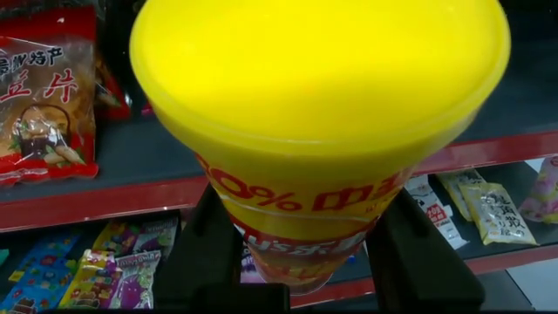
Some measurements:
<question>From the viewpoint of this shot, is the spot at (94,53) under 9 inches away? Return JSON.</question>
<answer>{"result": false}</answer>
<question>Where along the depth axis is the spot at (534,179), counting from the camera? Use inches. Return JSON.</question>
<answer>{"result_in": 33.6}</answer>
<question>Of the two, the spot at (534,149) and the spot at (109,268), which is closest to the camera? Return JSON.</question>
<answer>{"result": "spot at (534,149)"}</answer>
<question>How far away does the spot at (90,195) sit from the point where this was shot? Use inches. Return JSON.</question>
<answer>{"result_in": 13.8}</answer>
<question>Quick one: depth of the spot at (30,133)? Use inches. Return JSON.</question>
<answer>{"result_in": 14.3}</answer>
